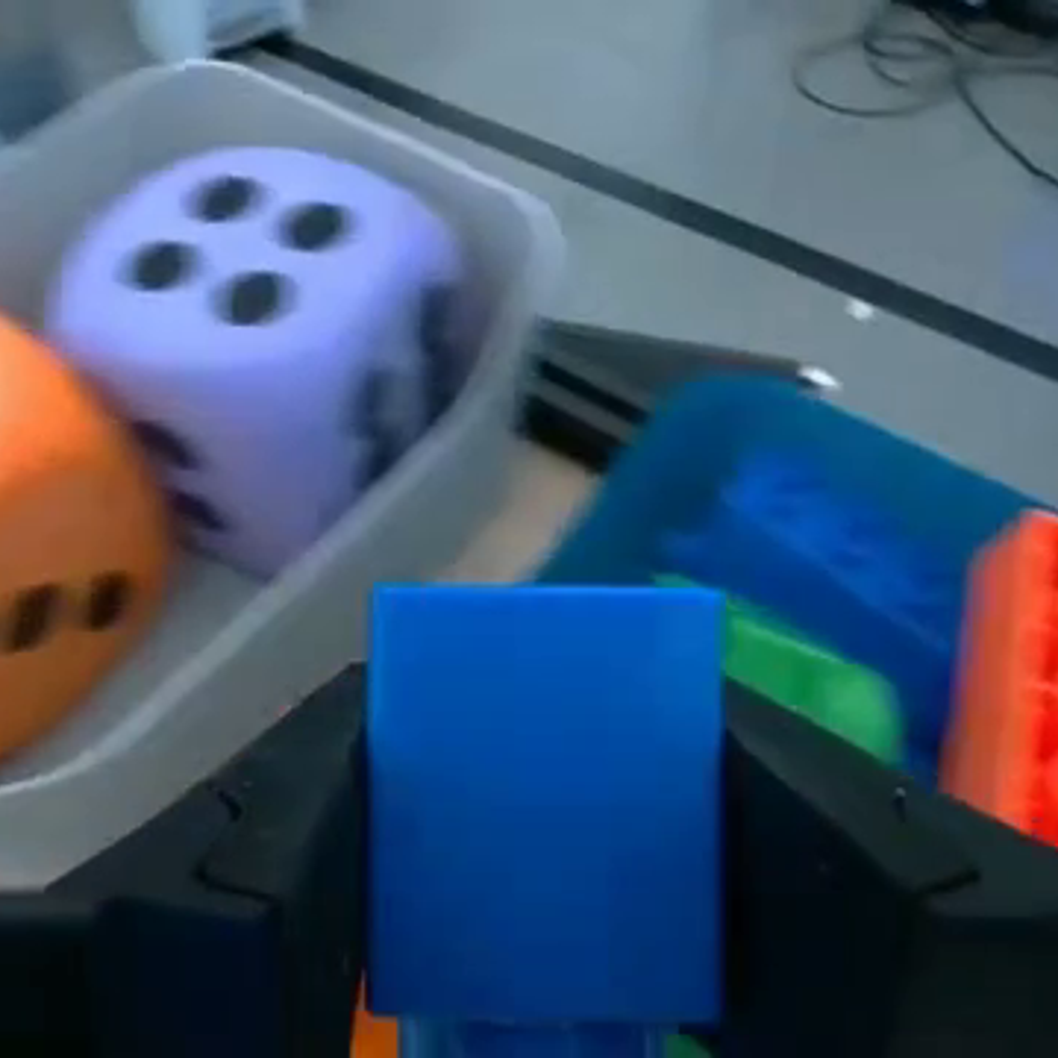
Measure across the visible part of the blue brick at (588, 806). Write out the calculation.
Real span ≈ 3.1 cm
Endpoints: (371, 806), (718, 806)
Apparent span = 718 − 371 = 347 px
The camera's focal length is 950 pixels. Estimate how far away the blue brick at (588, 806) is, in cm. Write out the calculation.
Distance from the camera = focal length × real span / apparent span = 950 × 3.1 / 347 = 8.5 cm
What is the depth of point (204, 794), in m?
0.07
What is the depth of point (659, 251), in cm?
157.7
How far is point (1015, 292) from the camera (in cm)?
147.6
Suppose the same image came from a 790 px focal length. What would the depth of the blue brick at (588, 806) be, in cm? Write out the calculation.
Distance from the camera = focal length × real span / apparent span = 790 × 3.1 / 347 = 7.1 cm
